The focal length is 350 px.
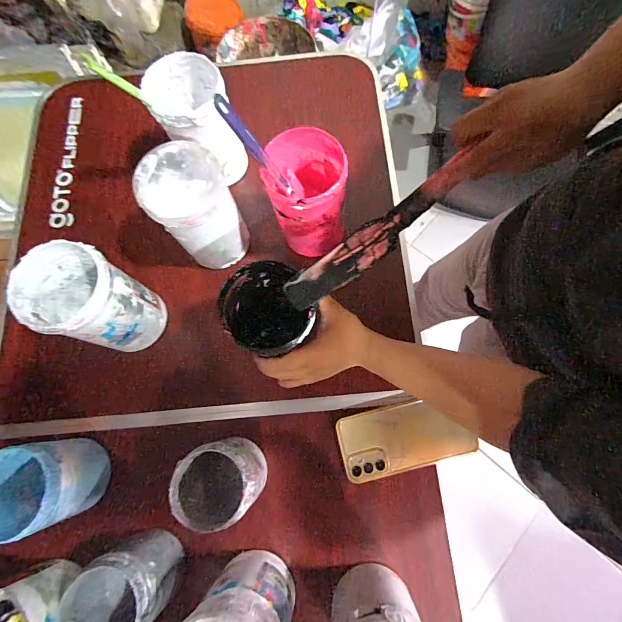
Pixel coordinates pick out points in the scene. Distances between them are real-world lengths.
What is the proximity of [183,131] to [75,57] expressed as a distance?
0.515 m

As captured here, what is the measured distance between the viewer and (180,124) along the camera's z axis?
42.5 centimetres

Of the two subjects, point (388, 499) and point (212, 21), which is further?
point (212, 21)

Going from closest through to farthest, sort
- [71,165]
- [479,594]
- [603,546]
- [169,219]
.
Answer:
[603,546]
[169,219]
[71,165]
[479,594]

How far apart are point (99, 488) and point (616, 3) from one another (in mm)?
1725

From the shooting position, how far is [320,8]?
1.198 m

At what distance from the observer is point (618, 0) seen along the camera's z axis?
1.006 metres

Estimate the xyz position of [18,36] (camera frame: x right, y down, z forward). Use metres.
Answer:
(-0.900, -0.847, 1.118)

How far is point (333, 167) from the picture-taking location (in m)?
0.440

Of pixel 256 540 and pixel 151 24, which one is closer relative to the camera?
pixel 256 540

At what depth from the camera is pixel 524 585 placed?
111.4 centimetres

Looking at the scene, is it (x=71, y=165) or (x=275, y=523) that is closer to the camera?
(x=275, y=523)

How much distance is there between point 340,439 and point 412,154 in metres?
1.213

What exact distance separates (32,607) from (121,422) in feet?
0.607

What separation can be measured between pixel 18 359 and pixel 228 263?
31.0 centimetres

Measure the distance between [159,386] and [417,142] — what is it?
128.0 centimetres

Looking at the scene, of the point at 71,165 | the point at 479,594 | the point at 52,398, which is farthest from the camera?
the point at 479,594

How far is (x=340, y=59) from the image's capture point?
600 mm

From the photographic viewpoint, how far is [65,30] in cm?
117.8

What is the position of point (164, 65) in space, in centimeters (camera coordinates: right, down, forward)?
(-18.1, -30.5, 44.2)

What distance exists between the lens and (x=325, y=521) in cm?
42.4

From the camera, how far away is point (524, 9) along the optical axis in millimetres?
1066

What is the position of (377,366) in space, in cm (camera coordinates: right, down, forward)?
(7.1, 5.9, 37.0)
